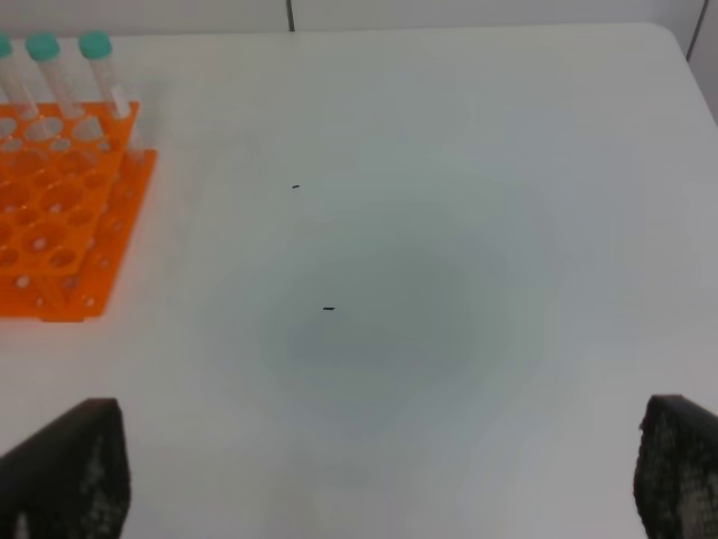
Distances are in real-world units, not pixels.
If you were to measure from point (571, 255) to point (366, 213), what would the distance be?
15.3 cm

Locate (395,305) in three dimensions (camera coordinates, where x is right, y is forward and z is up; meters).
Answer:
(0.026, 0.459, -0.022)

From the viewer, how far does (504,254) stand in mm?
484

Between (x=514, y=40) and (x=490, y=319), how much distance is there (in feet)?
1.11

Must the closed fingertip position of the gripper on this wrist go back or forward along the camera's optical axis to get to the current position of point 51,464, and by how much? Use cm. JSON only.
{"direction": "back", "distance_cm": 2.8}

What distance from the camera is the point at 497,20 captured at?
2.227 ft

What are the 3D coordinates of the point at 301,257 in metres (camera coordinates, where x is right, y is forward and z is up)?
(-0.041, 0.493, 0.012)

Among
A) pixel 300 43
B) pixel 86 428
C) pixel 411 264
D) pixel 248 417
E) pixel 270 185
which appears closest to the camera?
pixel 86 428

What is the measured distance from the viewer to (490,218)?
1.665ft

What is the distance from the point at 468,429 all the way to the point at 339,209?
205 mm

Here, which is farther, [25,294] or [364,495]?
[25,294]

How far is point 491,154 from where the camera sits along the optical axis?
554 mm

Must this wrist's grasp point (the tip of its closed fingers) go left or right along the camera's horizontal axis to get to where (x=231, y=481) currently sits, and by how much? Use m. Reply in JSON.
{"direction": "left", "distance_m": 0.076}

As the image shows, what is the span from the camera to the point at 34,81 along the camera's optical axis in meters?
0.66

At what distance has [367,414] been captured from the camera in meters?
0.41

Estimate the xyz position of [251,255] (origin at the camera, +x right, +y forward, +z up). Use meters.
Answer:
(-0.077, 0.498, 0.014)

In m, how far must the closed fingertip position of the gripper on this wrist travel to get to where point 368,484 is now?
0.27

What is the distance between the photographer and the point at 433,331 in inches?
17.47

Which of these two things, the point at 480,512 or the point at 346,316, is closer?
the point at 480,512

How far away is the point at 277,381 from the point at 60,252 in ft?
0.53

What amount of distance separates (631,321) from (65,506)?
0.41 meters

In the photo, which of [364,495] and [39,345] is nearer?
[364,495]

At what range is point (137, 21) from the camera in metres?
0.70

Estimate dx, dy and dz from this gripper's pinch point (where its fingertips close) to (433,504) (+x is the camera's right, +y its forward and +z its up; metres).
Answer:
(0.037, 0.250, -0.095)

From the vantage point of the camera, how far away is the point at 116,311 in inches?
18.55

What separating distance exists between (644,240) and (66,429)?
0.46m

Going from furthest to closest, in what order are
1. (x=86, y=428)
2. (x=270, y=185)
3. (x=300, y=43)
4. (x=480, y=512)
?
(x=300, y=43)
(x=270, y=185)
(x=480, y=512)
(x=86, y=428)
